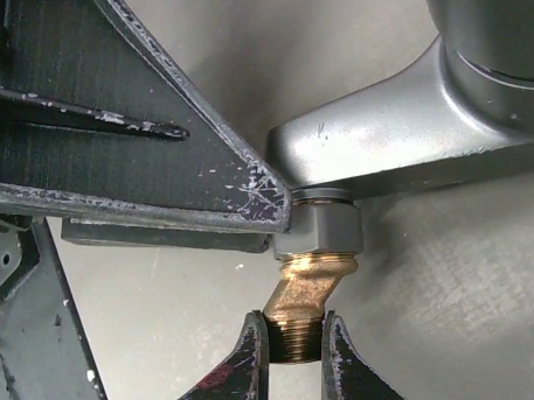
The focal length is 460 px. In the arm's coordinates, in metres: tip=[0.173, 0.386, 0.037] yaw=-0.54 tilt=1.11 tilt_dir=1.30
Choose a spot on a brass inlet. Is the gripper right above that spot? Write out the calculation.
Brass inlet: at (310, 275)
Going straight down, the gripper lands at: (302, 327)
Offset right in the image ≈ 0.010 m
Offset up in the image ≈ 0.014 m
Image right, in the arm's axes = (cos(yaw), sin(yaw)) = (cos(-0.54), sin(-0.54)) = (0.858, -0.514)
Image up, in the arm's axes = (-sin(yaw), cos(yaw)) = (0.514, 0.858)
Move = offset right × image right + offset up × image up = 0.010 × (0.858, -0.514) + 0.014 × (0.514, 0.858) = (0.016, 0.007) m
Target = tip + move = (0.173, 0.386) + (0.016, 0.007) = (0.189, 0.393) m
Distance to move = √(0.016² + 0.007²) = 0.017 m
Lined up (within 0.02 m)? 0.017 < 0.02, so yes
